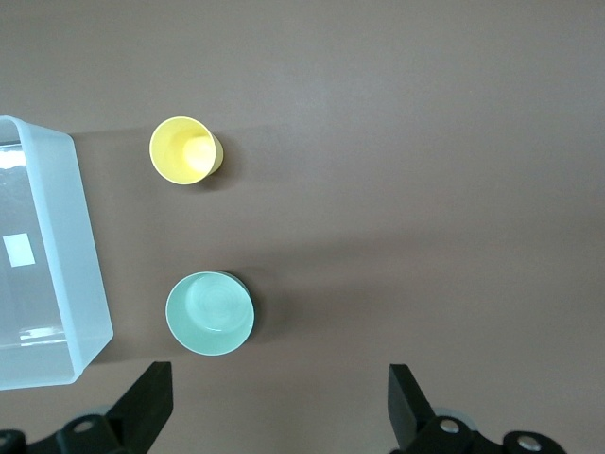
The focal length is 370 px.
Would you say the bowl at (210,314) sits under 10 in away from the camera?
No
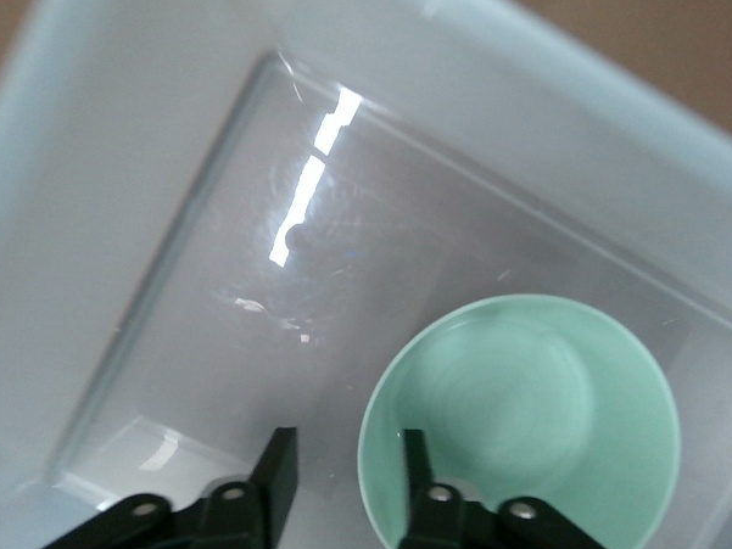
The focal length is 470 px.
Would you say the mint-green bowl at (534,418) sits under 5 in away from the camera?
No
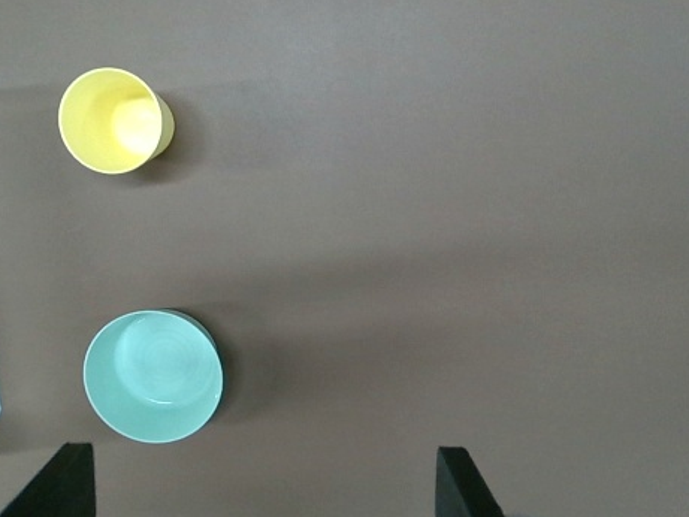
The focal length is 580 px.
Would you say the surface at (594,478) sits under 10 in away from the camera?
No
